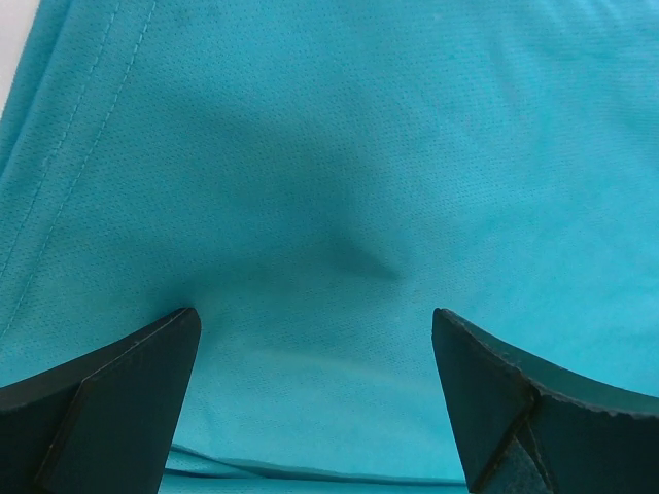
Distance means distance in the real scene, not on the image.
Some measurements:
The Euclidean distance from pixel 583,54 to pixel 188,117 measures 0.14 meters.
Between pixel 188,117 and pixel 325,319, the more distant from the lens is pixel 325,319.
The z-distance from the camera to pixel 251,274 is 0.15 meters.
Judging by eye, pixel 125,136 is 0.12 meters from the camera.
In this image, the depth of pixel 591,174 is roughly 0.17 meters.
